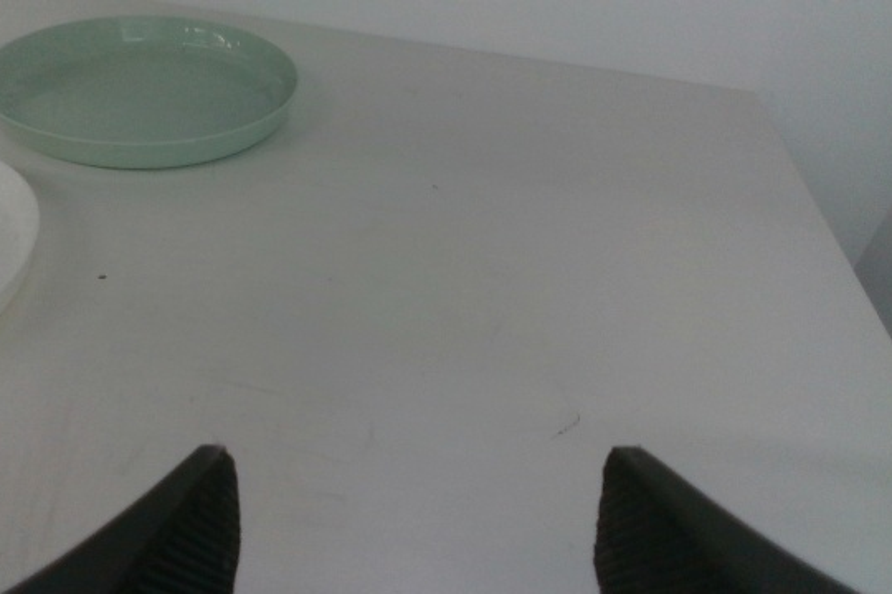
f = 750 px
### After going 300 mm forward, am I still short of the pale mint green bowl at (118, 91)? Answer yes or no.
Yes

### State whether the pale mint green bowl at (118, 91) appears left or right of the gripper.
left

